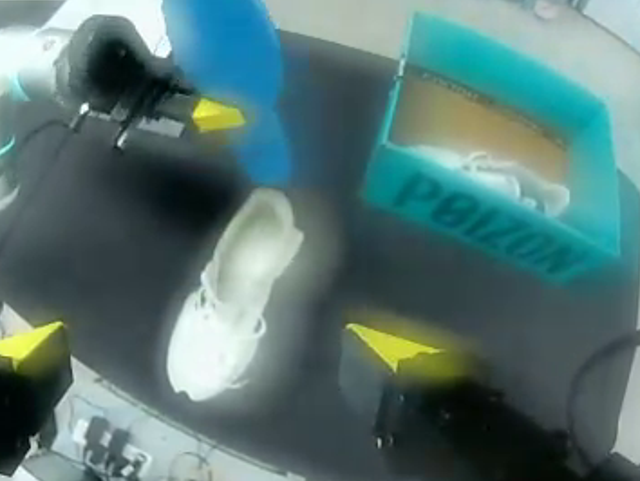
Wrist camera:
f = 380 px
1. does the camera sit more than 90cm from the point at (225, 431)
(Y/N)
N.
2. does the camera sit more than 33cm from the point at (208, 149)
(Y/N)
Y.
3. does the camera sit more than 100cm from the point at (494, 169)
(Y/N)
N.
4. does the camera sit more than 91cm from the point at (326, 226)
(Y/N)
N.
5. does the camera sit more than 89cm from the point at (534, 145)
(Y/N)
N.
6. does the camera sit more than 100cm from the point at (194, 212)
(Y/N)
N.
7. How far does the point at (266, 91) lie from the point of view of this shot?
Approximately 25.8cm.
